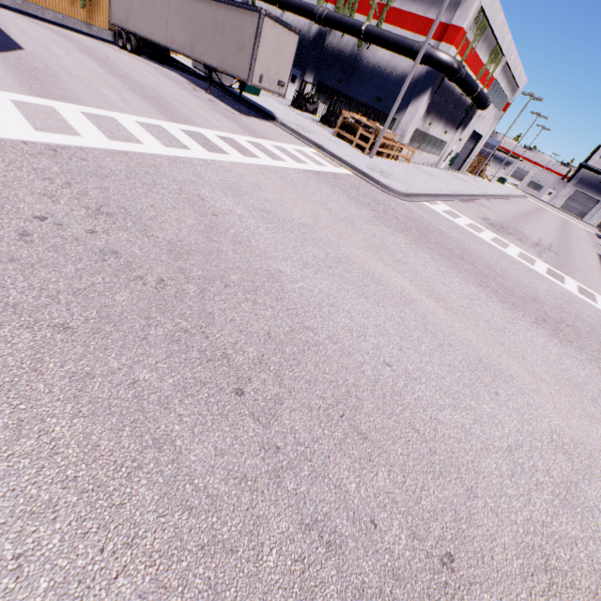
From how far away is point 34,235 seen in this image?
4.08m

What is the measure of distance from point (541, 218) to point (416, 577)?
142ft

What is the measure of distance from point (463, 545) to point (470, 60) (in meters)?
32.0

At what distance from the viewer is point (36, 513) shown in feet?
6.91

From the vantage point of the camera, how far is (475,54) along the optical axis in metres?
23.6

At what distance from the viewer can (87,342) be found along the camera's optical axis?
3199 millimetres

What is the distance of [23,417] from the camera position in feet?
8.19

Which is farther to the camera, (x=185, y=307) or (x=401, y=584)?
(x=185, y=307)

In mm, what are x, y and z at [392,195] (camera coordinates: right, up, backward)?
(4379, 4957, -14227)

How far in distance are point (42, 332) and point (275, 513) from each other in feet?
9.57

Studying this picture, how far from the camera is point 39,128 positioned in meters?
6.48

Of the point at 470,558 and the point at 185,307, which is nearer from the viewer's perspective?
the point at 470,558

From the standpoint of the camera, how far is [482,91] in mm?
25984

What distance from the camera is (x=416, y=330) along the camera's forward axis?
19.2 ft

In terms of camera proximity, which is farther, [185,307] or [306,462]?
[185,307]

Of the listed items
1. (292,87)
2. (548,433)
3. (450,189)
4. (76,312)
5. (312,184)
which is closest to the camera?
(76,312)

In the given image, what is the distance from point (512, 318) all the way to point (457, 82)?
22.4 m

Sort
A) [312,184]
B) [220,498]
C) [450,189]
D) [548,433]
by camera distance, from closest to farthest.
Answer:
1. [220,498]
2. [548,433]
3. [312,184]
4. [450,189]

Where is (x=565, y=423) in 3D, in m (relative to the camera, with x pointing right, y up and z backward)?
(4.66, -2.17, -5.28)

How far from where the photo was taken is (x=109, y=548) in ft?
6.91

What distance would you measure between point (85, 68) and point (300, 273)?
13.1 metres

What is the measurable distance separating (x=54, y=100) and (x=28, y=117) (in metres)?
1.85

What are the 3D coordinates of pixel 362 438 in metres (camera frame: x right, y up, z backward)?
(0.74, -1.62, -3.54)
